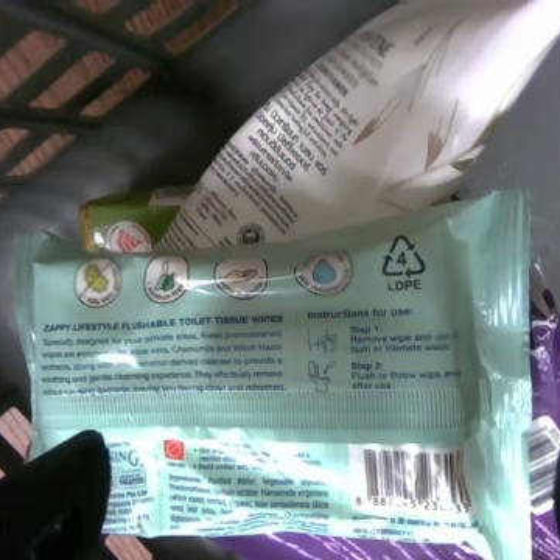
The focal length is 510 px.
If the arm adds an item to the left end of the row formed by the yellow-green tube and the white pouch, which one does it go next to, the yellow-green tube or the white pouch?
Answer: the yellow-green tube
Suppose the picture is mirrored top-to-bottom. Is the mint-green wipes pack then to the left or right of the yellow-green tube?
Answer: right
